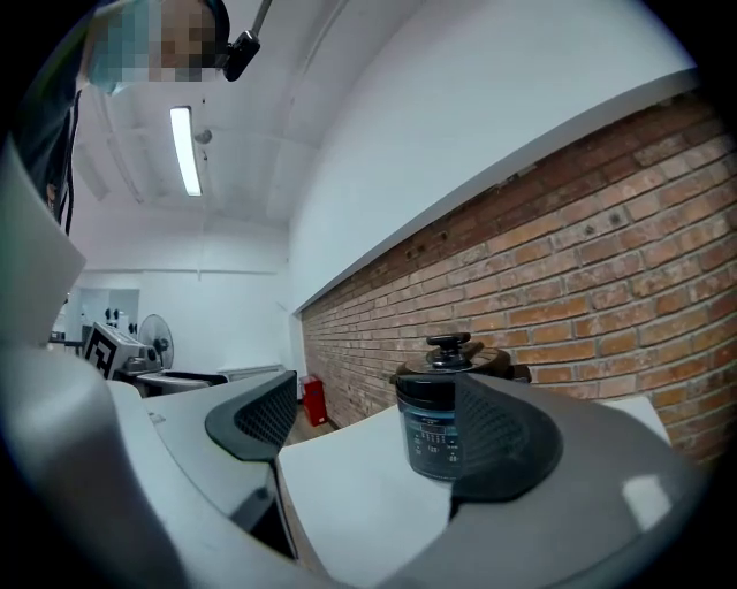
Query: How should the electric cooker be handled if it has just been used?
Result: Carefully, keeping clear of hot steam.
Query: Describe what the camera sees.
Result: A gripper with two grey jaws and black ridged pads reaches over a white surface, where a dark electric cooker stands by a brick wall. Behind it is a white room with a long ceiling light, a standing fan and a red object near the wall. Part of a person wearing a mask shows at the upper left, with the face blurred out.
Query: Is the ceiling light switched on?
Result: Yes, it's glowing white.
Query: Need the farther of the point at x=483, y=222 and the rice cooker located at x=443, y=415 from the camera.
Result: The point at x=483, y=222
